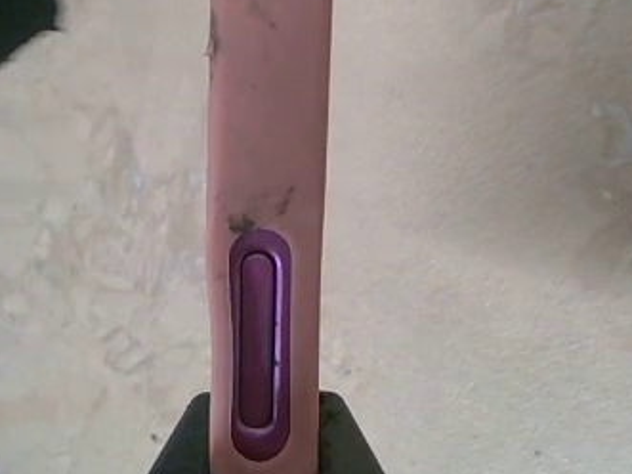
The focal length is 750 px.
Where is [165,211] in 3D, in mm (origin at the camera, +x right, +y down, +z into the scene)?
(-63, -11, 308)

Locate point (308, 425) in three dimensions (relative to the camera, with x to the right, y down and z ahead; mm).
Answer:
(-1, 17, 69)

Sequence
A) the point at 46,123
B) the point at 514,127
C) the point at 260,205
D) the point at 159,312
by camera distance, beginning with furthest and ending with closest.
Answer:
the point at 46,123
the point at 159,312
the point at 514,127
the point at 260,205

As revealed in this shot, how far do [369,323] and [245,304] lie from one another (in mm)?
151

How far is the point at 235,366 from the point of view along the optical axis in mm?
68

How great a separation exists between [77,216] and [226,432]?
0.333 m

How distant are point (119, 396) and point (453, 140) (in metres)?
0.211

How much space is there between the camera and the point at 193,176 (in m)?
0.291

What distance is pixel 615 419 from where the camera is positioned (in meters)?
0.162

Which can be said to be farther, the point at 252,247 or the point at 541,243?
the point at 541,243

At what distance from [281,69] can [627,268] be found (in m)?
0.119

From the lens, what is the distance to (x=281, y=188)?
6.5cm

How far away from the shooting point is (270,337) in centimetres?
6.7

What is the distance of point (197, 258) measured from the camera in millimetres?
287

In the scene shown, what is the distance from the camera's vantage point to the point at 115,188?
1.129 ft

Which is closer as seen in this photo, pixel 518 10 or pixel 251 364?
pixel 251 364

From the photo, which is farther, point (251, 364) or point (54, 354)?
point (54, 354)

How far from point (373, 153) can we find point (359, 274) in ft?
0.114

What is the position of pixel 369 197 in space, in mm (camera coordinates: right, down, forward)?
(15, -11, 216)

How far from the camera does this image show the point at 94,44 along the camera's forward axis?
36.9cm

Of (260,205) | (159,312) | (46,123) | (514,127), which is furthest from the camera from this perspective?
(46,123)

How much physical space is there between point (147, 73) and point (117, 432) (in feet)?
0.526

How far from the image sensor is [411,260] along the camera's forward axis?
204 mm
